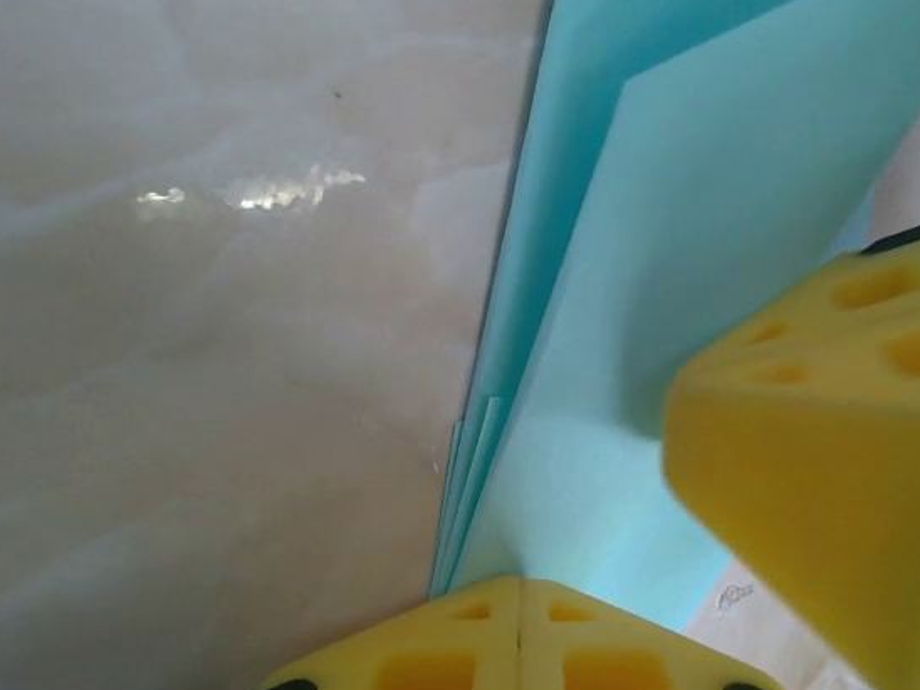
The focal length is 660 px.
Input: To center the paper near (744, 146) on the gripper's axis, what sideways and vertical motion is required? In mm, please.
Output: Right by 33mm; up by 59mm
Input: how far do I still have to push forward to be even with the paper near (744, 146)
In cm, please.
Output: 3.4cm
